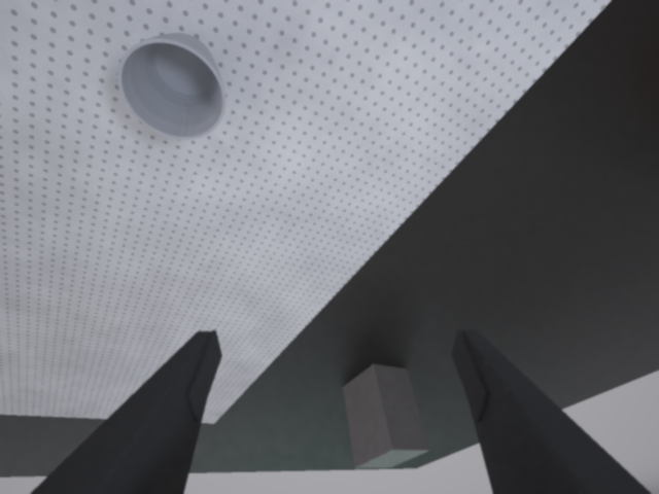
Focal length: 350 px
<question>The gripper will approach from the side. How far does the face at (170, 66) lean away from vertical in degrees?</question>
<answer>90°</answer>
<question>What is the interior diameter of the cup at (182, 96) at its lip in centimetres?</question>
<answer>6 centimetres</answer>
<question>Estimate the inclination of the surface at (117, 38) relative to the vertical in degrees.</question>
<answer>90°</answer>
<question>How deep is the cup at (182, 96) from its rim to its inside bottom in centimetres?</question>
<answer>4 centimetres</answer>
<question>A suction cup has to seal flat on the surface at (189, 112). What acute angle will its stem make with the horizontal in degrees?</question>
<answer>13°</answer>
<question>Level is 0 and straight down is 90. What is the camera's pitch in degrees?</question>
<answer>43°</answer>
